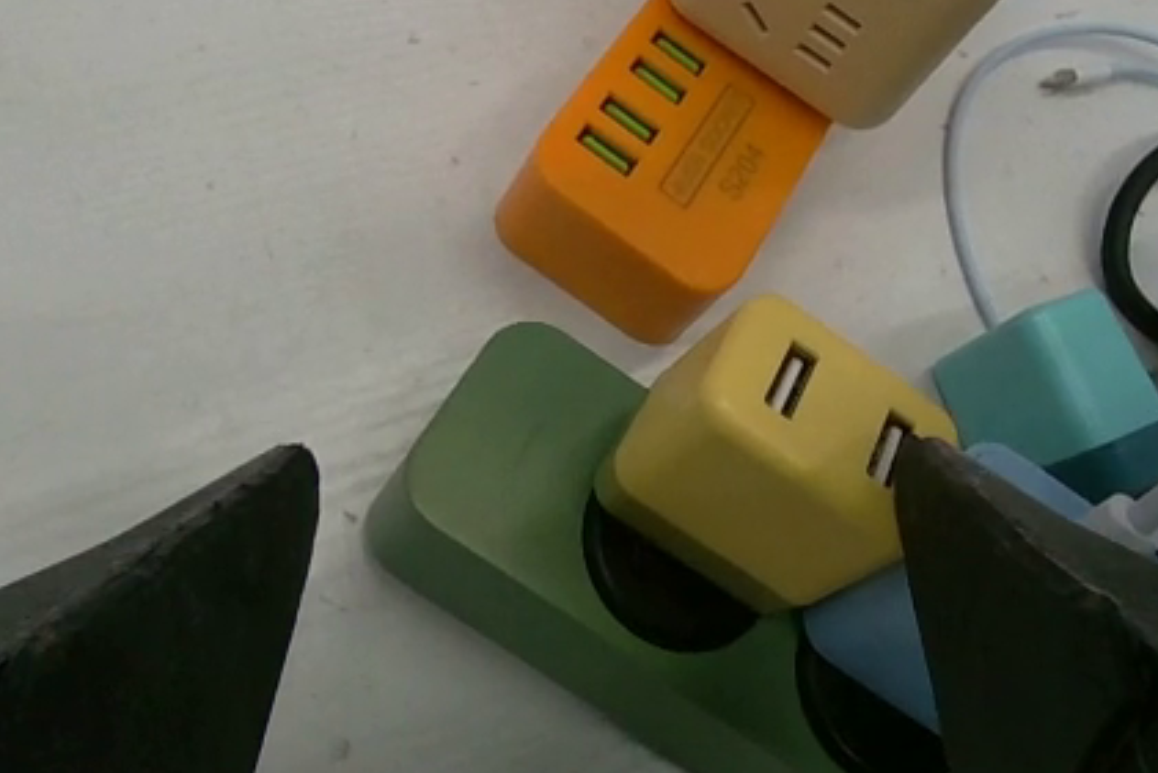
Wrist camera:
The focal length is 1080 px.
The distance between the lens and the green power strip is 178 mm.
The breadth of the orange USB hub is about 48 mm.
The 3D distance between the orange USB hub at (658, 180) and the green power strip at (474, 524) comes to 77 mm.
